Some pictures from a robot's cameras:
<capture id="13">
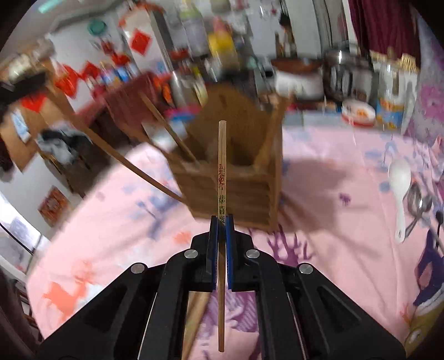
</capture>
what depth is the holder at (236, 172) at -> 19 cm
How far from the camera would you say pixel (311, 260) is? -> 18 cm
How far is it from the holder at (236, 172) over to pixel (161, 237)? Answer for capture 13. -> 18 cm
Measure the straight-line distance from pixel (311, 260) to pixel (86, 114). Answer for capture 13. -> 203 cm
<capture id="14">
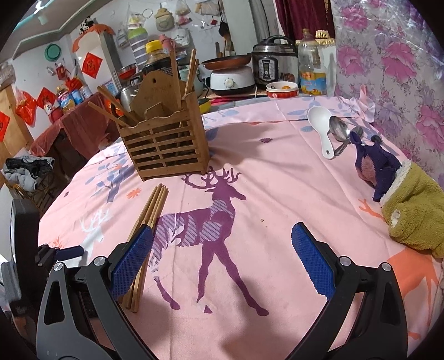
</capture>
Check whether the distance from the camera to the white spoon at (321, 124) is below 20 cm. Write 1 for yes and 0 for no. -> 0
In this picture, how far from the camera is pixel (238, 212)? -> 21 cm
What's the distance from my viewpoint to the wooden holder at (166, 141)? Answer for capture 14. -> 27 cm
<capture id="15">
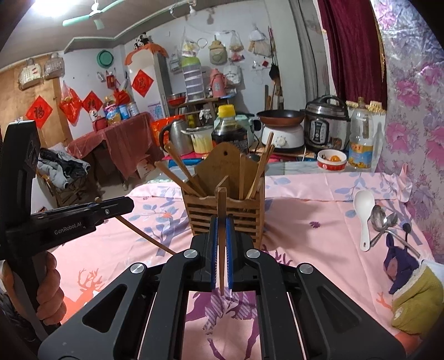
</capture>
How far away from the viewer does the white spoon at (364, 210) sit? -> 31 cm
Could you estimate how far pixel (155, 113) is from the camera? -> 224 cm
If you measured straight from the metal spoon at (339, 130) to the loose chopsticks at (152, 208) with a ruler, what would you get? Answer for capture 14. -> 40 cm
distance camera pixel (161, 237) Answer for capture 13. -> 27 cm
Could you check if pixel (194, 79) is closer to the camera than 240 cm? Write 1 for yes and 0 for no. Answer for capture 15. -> 1
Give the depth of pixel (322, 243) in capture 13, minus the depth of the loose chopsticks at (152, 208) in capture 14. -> -6 cm
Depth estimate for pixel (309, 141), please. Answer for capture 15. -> 77 cm
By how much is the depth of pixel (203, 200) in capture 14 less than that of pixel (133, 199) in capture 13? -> 12 cm
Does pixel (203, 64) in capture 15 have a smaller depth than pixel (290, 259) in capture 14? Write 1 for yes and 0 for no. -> 0
